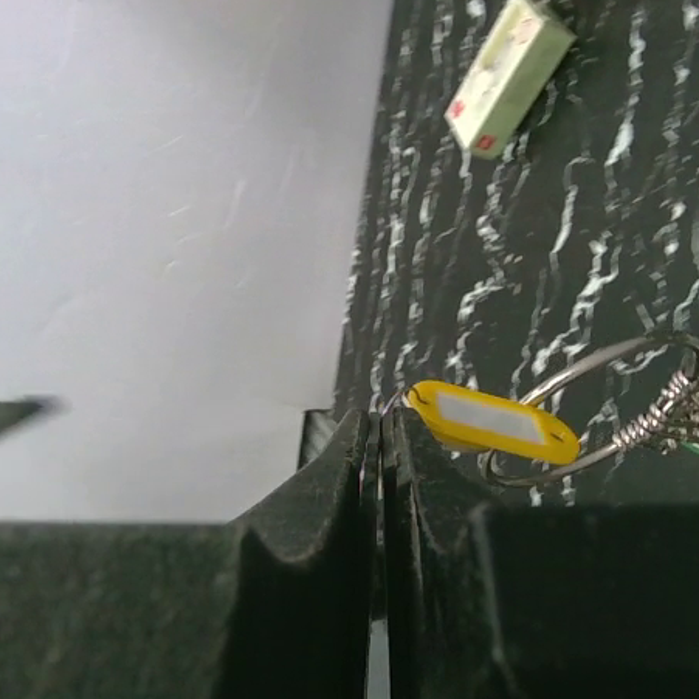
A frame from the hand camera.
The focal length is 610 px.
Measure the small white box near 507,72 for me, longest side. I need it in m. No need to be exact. It measures roughly 0.11 meters.
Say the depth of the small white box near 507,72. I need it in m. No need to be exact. The small white box near 507,72 sits about 0.45 meters away.
